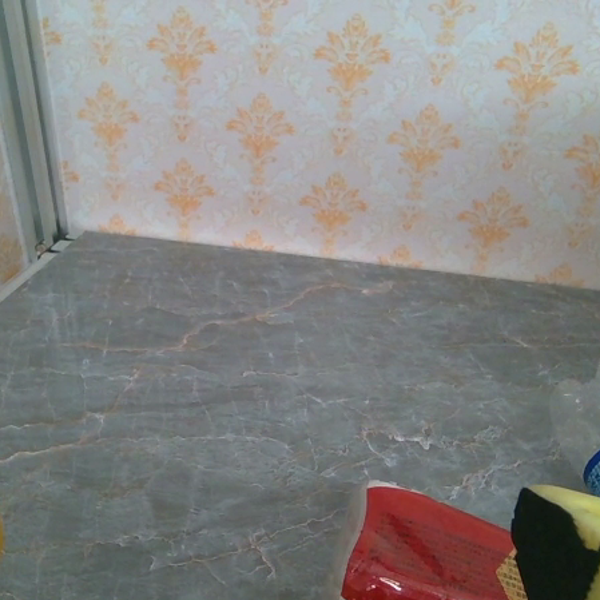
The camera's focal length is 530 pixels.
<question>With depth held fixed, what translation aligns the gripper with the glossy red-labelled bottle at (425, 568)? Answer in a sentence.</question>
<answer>Move the gripper 5.1 cm to the right and 5.9 cm down.</answer>
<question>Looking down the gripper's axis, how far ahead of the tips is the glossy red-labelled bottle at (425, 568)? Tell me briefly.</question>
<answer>The glossy red-labelled bottle at (425, 568): 3.8 cm.</answer>
